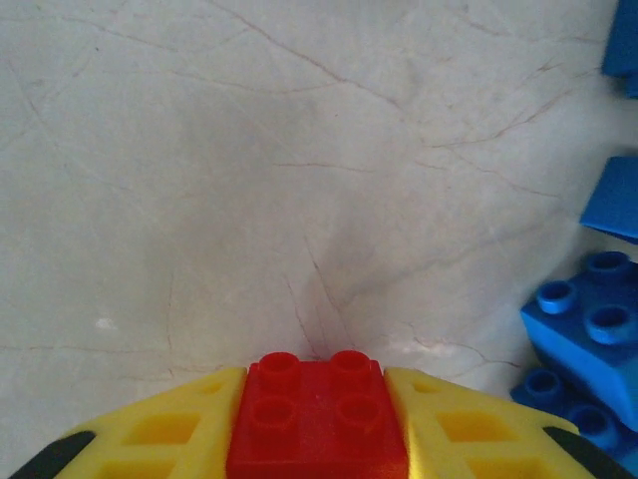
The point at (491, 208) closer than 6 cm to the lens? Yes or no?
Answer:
no
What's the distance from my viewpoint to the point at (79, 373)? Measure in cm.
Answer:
Close to 9.4 cm.
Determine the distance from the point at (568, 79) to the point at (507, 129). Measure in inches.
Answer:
Close to 0.8 in.
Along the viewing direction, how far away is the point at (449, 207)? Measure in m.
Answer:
Estimated at 0.099 m.
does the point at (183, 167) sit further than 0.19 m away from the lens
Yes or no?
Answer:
no
